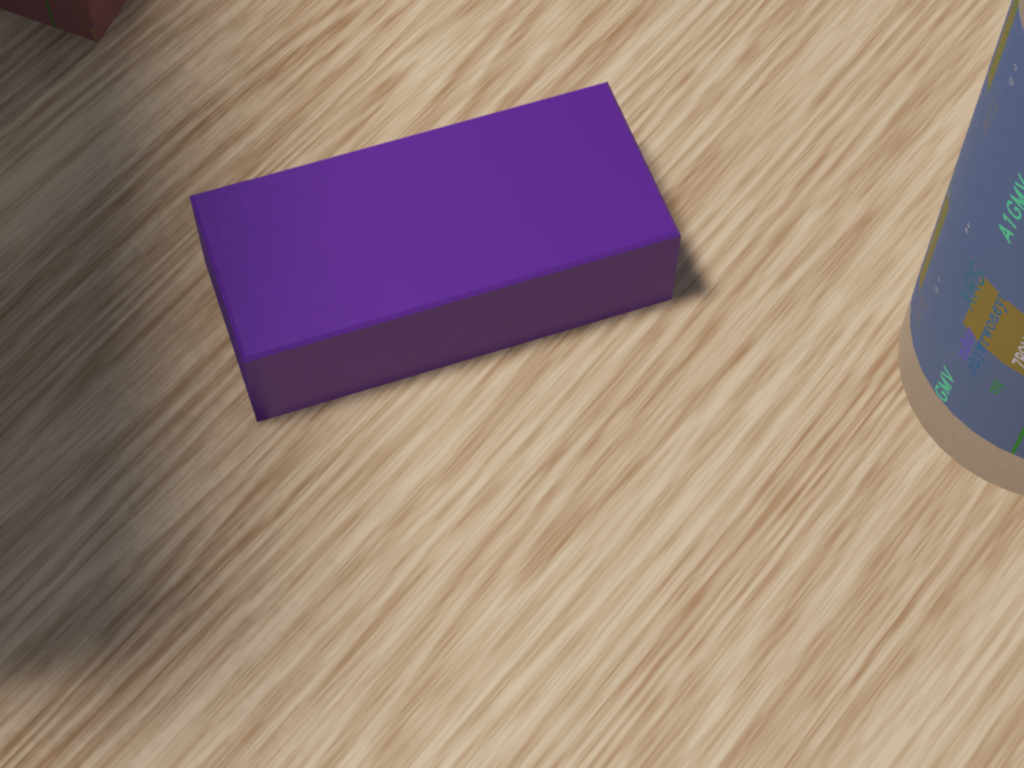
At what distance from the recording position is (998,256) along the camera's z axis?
0.369 m

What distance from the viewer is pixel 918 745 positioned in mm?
393

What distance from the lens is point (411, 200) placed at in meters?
0.427

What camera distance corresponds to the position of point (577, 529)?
1.368ft

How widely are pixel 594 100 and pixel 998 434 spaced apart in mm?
118

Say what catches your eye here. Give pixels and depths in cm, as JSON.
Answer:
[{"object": "block", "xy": [435, 248], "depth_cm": 42.0}]

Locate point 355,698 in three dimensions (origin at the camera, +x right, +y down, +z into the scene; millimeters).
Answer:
(-32, 65, 397)

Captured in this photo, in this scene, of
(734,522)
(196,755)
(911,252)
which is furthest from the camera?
(911,252)

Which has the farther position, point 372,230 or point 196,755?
point 372,230

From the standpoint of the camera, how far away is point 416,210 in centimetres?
42.6

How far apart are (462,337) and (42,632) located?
110 mm

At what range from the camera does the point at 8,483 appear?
16.61 inches

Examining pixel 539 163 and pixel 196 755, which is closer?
pixel 196 755

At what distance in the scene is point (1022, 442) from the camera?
405 millimetres

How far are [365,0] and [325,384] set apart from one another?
118 millimetres

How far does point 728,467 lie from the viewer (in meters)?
0.425

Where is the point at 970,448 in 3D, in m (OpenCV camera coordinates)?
(0.099, 0.014, 0.418)

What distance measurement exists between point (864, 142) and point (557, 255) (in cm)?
9.6
